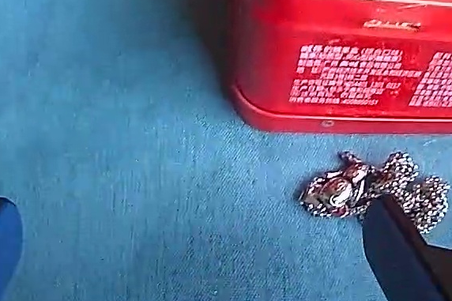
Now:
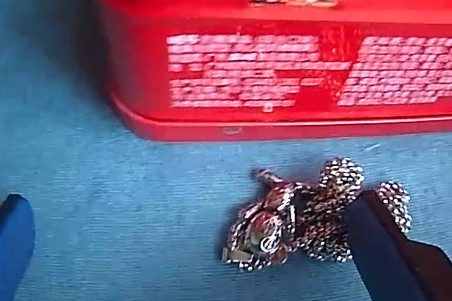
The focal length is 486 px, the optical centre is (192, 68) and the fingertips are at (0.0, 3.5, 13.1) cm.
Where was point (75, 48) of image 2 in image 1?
[197, 54]
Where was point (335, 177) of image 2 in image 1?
[395, 166]
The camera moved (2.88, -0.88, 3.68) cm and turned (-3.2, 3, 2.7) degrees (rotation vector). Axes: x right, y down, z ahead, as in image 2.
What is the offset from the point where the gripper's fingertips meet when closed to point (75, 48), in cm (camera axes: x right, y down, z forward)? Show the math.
In image 1: (197, 54)
Lens distortion: small
Without the rotation = (197, 54) rotated by (3.2, -3, -2.7) degrees = (170, 27)
Parallax in x = 170 - 75 = 95 px
Pixels from centre = 170 - 192 = -22 px
Depth = (focal length * move right - pixels from centre * move ahead) / parallax = (486 * 2.88 - (-22) * 3.68) / 95 = (1399.68 - (-80.96)) / 95 = 1480.64 / 95 = 15.6 cm
Right of the camera = (x - centre x) * depth / focal length = (75 - 192) * 15.6 / 486 = -3.8 cm
Down from the camera = (y - centre y) * depth / focal length = (48 - 68) * 15.6 / 486 = -0.6 cm
Offset = (right, down, depth) - fingertips = (-3.8, -0.6, 15.6) - (0.0, 3.5, 13.1) = (-3.8, -4.1, 2.5) cm
Between the fingers? no
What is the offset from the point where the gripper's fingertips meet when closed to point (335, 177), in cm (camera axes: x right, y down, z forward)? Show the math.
In image 1: (395, 166)
Lens distortion: large, but it has little effect on this depth
Without the rotation = (395, 166) rotated by (3.2, -3, -2.7) degrees = (368, 128)
Parallax in y = 128 - 177 = -49 px
Pixels from centre = 128 - 68 = 60 px
Depth = (focal length * move down - pixels from centre * move ahead) / parallax = (486 * (-0.88) - 60 * 3.68) / (-49) = (-427.68 - 220.8) / (-49) = -648.48 / (-49) = 13.2 cm
Right of the camera: about 4.1 cm
Down from the camera: about 3.1 cm
Offset = (right, down, depth) - fingertips = (4.1, 3.1, 13.2) - (0.0, 3.5, 13.1) = (4.1, -0.4, 0.1) cm
Between the fingers? maybe
